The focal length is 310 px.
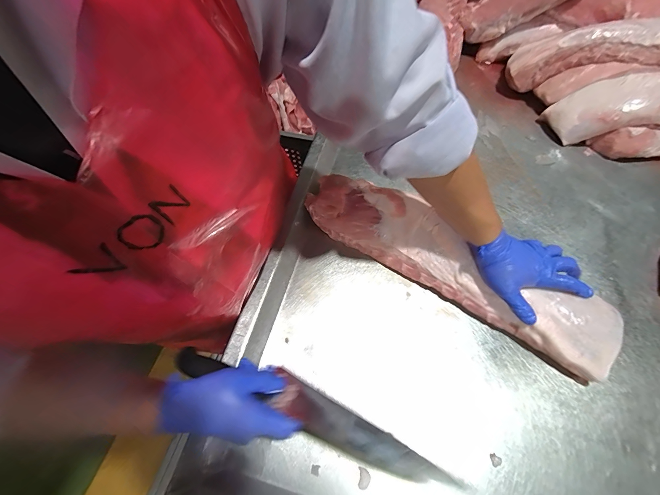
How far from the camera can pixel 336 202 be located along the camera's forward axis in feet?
1.654

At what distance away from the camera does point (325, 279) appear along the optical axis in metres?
0.517

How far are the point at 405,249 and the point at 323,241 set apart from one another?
14.3 centimetres

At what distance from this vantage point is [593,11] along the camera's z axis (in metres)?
0.671

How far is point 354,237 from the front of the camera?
0.519 metres

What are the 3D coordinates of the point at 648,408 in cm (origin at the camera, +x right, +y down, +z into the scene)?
(43.1, 21.8, 41.9)

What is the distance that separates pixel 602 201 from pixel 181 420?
0.767 meters

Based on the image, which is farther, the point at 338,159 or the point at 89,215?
the point at 338,159

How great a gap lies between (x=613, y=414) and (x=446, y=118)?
1.481 feet

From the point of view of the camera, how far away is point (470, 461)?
395 millimetres

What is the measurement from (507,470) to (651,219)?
0.522m

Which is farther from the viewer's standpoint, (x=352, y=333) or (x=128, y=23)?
(x=352, y=333)

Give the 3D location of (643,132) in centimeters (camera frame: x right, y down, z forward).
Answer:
(60.9, -22.4, 60.0)

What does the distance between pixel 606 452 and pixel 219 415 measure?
48.2cm

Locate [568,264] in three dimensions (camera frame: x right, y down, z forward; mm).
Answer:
(347, 25, 450)

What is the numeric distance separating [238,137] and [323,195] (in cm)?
26.9

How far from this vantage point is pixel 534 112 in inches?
27.79

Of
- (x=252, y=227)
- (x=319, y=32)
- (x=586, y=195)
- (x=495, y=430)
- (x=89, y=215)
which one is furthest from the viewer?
(x=586, y=195)

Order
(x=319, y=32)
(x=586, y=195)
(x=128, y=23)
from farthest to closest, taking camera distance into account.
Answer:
(x=586, y=195)
(x=319, y=32)
(x=128, y=23)

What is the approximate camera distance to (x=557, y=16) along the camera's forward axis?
0.705 meters

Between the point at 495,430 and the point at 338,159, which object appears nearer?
the point at 495,430

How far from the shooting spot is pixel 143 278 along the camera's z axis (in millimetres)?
263

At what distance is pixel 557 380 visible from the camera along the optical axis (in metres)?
0.438
